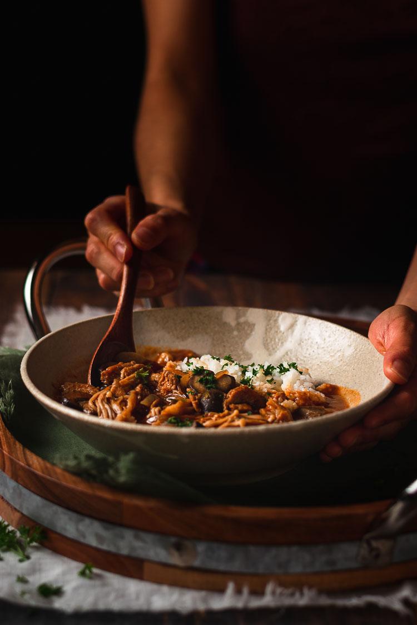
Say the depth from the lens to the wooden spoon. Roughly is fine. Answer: Approx. 25 inches
